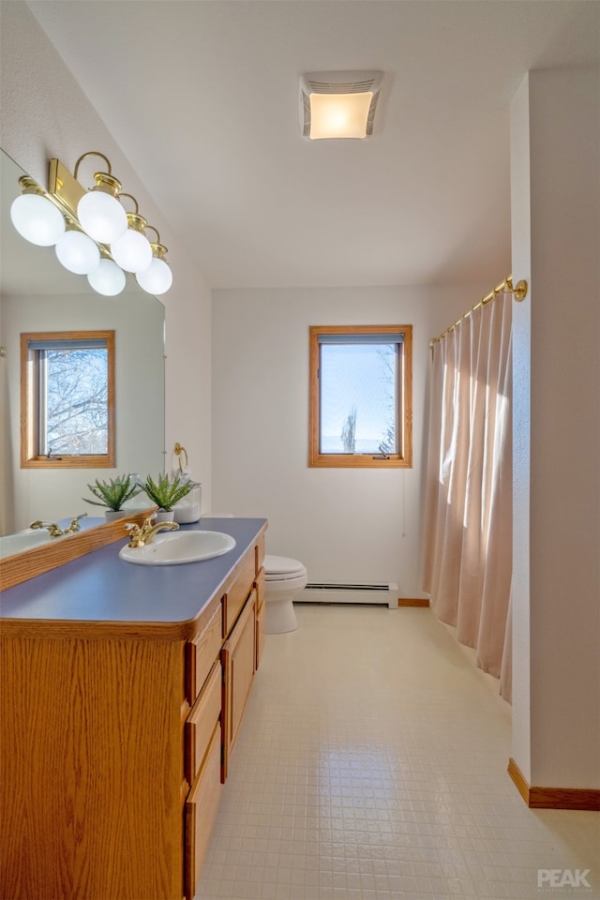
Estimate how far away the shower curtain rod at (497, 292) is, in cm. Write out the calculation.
Edge pixels: (429, 342), (528, 291)
Real size ≈ 40.0 cm
Size in the image = √((528 − 429)² + (342 − 291)²) = 111 px
Focal length ≈ 400 px
Depth = focal length × real size ÷ size in the image = 400 × 40.0 ÷ 111 = 144.1 cm
